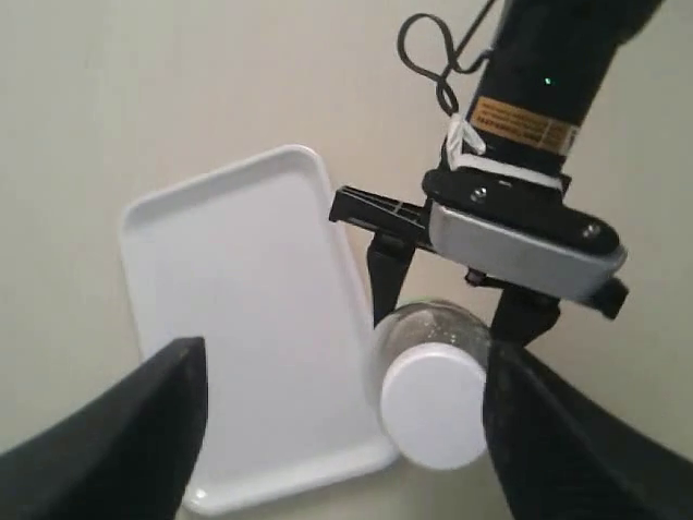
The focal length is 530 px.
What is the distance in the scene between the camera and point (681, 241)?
0.383m

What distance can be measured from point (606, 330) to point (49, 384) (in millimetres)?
464

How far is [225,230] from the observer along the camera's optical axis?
1.516 ft

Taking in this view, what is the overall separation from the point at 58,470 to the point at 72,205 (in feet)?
1.601

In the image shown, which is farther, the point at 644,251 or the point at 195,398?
the point at 644,251

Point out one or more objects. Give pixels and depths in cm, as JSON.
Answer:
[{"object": "cap", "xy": [435, 406], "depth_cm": 18.4}]

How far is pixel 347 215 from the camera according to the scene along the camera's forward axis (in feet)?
1.001

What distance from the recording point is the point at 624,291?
284mm

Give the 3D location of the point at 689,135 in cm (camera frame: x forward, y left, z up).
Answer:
(38.9, -24.8, 9.0)

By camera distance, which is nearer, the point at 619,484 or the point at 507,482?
the point at 619,484

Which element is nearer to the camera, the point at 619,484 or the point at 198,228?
the point at 619,484

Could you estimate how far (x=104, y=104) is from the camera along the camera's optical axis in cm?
50.2

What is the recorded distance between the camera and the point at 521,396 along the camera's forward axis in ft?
0.329

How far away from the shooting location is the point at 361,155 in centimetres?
44.2

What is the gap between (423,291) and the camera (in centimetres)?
42.2

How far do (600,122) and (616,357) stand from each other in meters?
0.173

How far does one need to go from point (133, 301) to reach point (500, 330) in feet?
1.058

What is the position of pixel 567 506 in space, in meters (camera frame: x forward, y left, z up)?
(0.083, -0.033, -0.037)
